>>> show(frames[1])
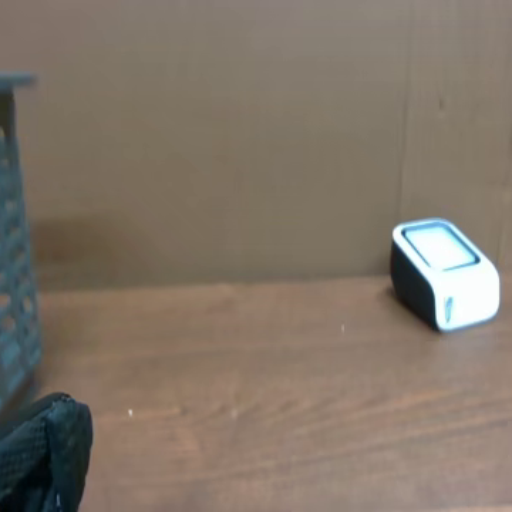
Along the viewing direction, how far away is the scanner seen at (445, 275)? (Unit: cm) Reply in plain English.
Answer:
Around 50.8 cm.
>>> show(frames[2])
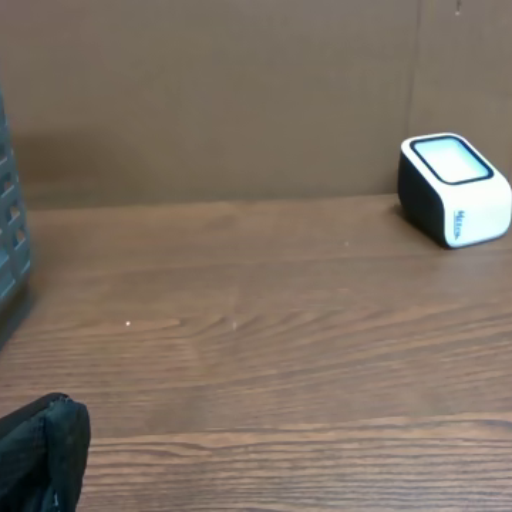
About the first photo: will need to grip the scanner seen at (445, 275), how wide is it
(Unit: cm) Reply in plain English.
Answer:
It's about 11.9 cm across.
